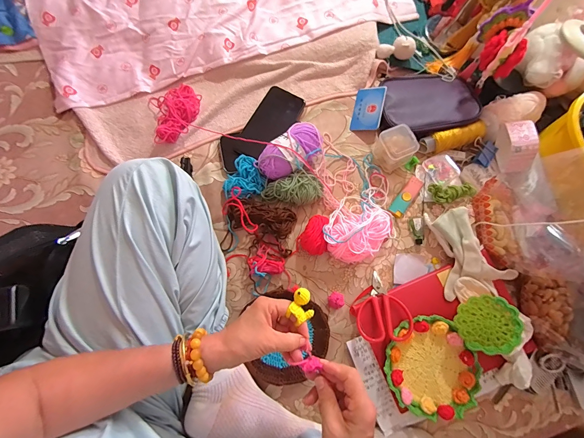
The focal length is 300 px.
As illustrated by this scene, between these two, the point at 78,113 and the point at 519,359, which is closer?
the point at 519,359

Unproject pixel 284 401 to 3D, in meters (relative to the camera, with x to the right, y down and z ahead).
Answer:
(-0.013, 0.295, 0.482)

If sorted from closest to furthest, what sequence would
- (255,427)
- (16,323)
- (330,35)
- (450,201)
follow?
(16,323) → (255,427) → (450,201) → (330,35)

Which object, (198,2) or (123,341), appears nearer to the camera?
(123,341)

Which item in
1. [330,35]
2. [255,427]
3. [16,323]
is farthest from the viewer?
[330,35]

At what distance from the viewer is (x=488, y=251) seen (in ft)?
1.674

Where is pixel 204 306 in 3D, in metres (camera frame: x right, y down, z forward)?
(-0.125, 0.124, 0.425)

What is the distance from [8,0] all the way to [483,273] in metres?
1.007

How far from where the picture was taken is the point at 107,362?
0.318 meters

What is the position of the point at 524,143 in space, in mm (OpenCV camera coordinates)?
(397, -129, 509)

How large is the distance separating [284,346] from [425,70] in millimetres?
596

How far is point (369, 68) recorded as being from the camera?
1.910 ft

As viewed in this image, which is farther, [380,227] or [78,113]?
[78,113]

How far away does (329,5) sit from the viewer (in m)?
0.590

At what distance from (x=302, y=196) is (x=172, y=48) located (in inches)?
15.05

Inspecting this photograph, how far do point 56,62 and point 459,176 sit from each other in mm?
782

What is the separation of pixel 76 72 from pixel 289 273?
0.546 metres

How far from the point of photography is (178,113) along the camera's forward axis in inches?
20.75

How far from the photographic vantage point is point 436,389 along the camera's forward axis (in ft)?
1.541

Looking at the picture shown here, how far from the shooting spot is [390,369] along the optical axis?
0.464 meters

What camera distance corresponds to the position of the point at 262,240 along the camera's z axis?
0.515m

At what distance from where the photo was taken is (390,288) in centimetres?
51.8

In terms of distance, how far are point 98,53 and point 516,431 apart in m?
1.014
